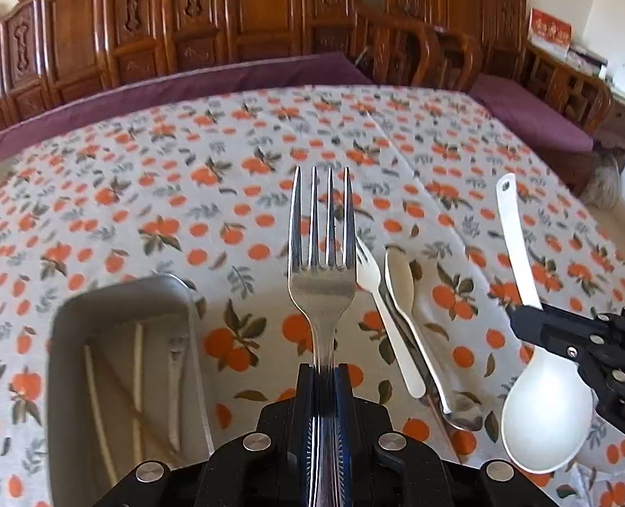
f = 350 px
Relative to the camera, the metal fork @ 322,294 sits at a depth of 14.0 cm.
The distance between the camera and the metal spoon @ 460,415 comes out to 22.6 cm.
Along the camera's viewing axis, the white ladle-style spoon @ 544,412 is 13.5 cm out.
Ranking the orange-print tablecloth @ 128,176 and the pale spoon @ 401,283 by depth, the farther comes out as the orange-print tablecloth.
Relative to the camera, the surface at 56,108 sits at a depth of 94.2 cm.
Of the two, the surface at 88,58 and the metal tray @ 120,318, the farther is the surface at 88,58.
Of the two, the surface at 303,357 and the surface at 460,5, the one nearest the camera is the surface at 303,357.
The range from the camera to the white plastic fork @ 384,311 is 28.2 cm.
